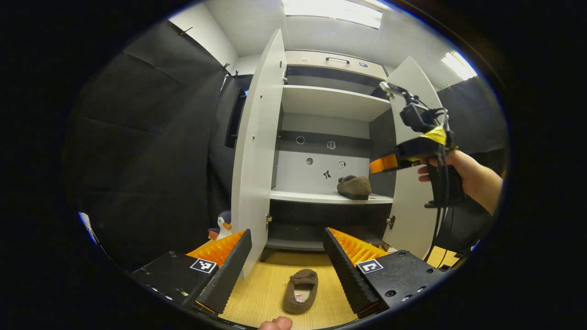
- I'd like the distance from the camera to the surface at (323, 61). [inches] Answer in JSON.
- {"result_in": 19.0}
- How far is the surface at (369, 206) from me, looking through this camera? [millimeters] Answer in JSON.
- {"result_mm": 606}
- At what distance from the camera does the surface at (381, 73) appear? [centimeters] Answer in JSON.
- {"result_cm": 45.8}
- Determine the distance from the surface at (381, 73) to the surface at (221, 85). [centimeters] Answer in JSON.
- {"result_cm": 100.8}
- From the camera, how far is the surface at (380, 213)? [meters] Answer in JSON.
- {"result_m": 0.497}
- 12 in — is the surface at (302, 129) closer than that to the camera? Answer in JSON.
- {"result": false}
